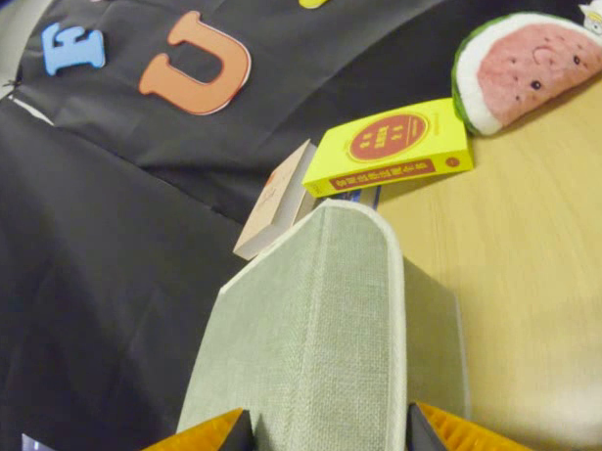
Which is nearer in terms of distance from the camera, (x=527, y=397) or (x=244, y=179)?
(x=527, y=397)

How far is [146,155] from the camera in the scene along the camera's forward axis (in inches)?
38.72

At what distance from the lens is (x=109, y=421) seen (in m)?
0.614

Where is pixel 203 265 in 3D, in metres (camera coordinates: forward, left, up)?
(0.947, 0.307, -0.134)

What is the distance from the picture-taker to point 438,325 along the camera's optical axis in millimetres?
222

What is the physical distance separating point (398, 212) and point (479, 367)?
0.949 ft

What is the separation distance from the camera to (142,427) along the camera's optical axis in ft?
2.134

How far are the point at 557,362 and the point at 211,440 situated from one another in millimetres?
233

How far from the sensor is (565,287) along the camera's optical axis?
185 millimetres

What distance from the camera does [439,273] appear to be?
31.9 cm

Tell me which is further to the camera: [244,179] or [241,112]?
[244,179]

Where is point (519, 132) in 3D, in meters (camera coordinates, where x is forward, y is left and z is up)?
(0.336, -0.286, 0.163)

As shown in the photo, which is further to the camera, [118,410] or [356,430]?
[118,410]

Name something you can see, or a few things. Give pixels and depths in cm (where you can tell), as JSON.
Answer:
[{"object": "black cloth wall", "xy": [67, 293], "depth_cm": 72.1}, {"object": "watermelon-slice plush", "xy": [527, 67]}, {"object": "wooden table", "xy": [527, 244], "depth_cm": 24.5}, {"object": "yellow book", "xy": [390, 151], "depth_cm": 43.6}]

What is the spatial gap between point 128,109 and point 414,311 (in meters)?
1.056

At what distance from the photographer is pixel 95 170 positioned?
89.9 cm

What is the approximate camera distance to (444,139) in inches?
15.19

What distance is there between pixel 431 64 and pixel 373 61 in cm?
12.1
